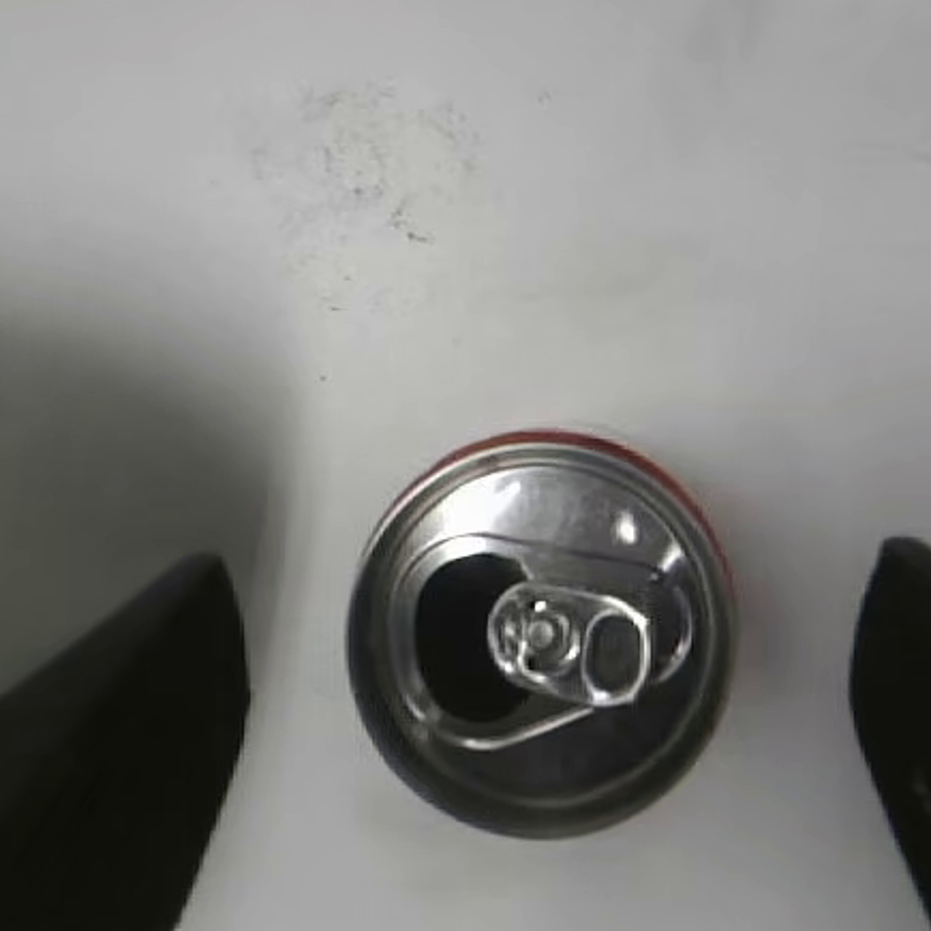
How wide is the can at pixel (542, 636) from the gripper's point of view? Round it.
~5 cm

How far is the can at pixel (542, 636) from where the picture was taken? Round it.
~14 cm

